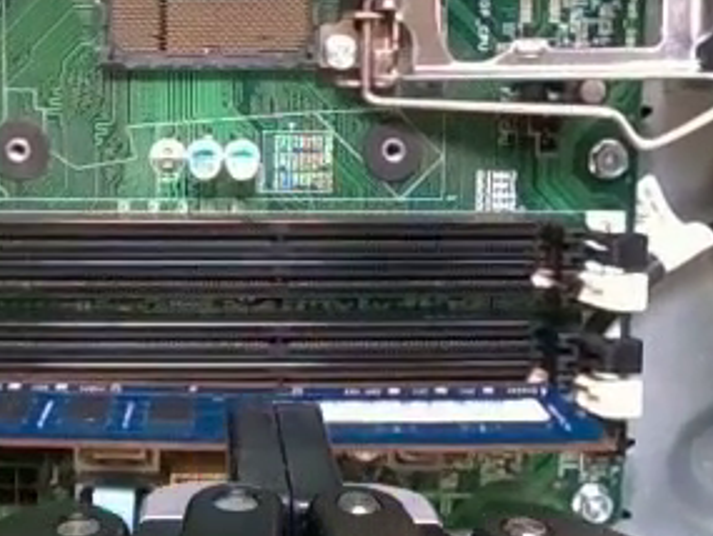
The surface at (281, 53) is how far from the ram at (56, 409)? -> About 0.081m, straight-line.
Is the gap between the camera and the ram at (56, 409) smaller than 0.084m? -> no
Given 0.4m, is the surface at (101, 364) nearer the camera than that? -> yes
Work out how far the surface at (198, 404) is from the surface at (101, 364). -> Straight line: 0.022m.
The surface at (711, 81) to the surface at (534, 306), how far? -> 0.055m
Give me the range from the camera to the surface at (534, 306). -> The depth is 0.207m.
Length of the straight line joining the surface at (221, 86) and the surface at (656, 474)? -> approx 0.129m
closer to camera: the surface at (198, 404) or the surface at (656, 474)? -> Should be the surface at (198, 404).
